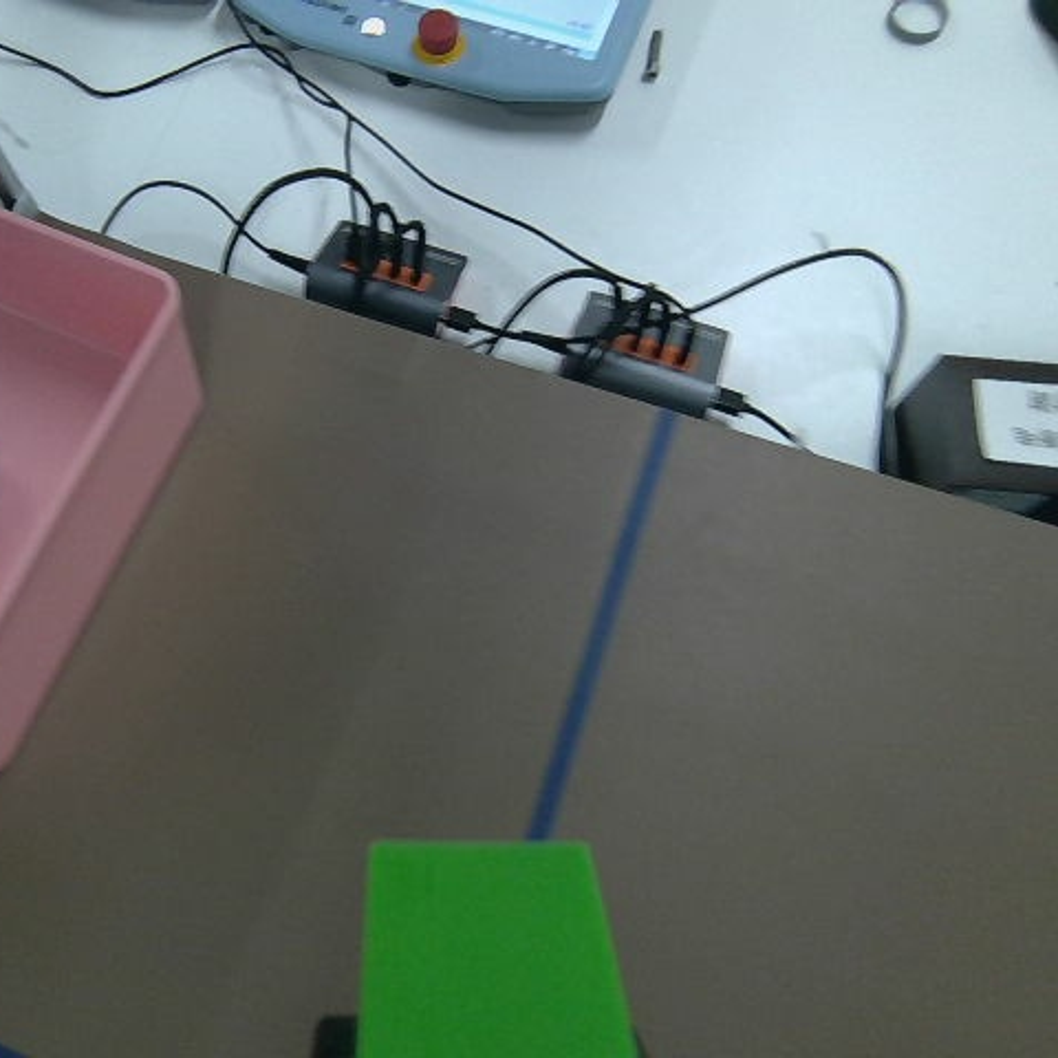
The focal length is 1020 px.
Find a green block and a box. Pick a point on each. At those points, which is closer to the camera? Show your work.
Green block: pixel (483, 946), depth ~ 13.2 cm
Box: pixel (56, 565), depth ~ 45.1 cm
Depths: 13.2 < 45.1
Closer to the camera: green block
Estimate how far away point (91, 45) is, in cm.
77.3
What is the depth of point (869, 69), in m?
0.736
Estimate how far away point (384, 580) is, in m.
0.515
